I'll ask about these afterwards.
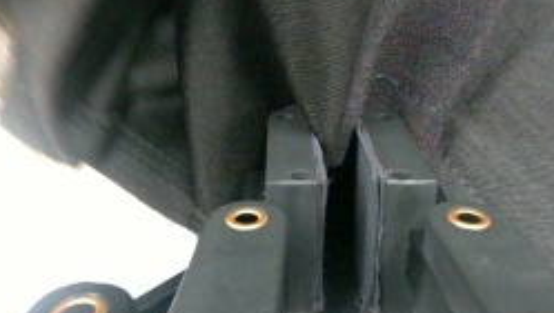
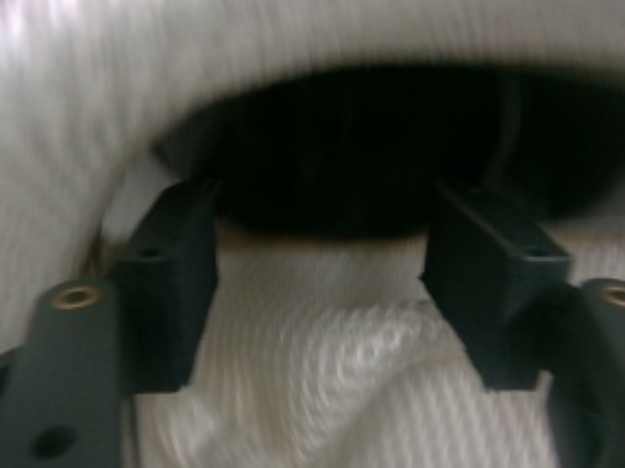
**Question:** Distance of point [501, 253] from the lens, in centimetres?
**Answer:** 9 cm

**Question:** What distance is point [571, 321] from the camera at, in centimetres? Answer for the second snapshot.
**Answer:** 8 cm

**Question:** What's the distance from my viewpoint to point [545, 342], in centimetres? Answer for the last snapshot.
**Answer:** 9 cm

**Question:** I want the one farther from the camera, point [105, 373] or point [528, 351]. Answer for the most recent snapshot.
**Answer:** point [528, 351]

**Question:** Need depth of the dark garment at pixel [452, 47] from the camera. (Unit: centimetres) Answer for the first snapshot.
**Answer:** 12 cm

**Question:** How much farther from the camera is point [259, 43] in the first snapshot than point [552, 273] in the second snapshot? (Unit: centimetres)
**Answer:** 2 cm

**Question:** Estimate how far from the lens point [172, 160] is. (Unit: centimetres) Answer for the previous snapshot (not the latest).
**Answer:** 12 cm

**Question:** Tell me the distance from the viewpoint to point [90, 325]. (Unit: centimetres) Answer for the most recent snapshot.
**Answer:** 7 cm

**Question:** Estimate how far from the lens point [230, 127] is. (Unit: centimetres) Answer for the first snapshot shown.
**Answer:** 11 cm

